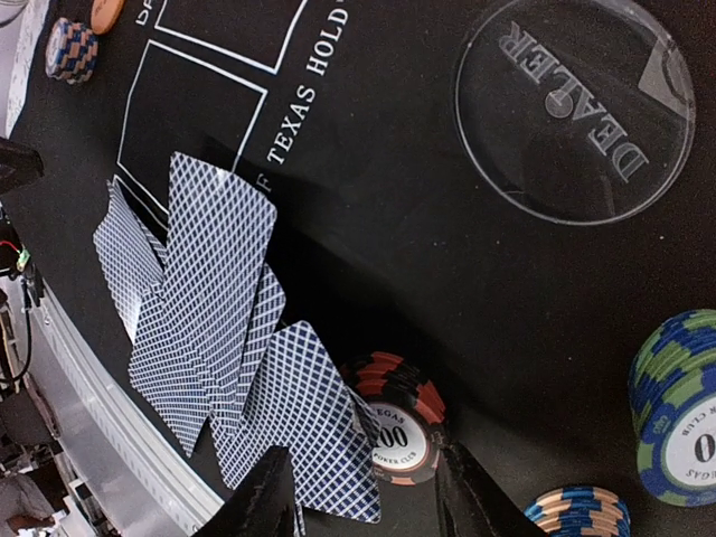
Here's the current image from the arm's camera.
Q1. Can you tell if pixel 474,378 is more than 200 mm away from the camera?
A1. no

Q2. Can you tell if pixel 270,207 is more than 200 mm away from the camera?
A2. no

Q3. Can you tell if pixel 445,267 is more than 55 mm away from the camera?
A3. yes

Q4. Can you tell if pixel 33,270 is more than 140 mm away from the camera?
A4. yes

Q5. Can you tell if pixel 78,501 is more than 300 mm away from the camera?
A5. yes

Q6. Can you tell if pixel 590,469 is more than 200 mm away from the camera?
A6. no

